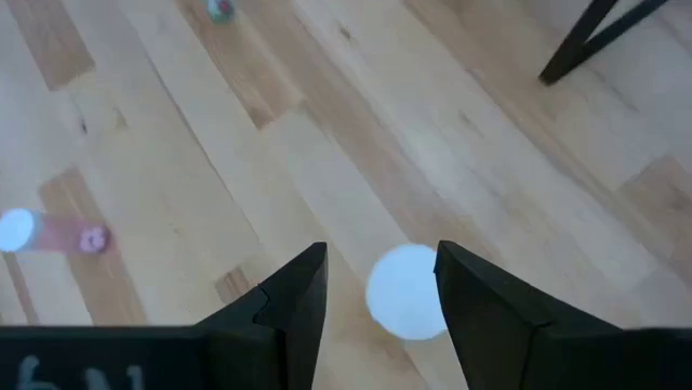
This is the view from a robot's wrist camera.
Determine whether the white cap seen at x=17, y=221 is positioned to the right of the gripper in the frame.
no
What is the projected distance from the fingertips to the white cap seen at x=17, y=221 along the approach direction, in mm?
about 97 mm
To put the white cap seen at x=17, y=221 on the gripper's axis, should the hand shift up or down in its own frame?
down
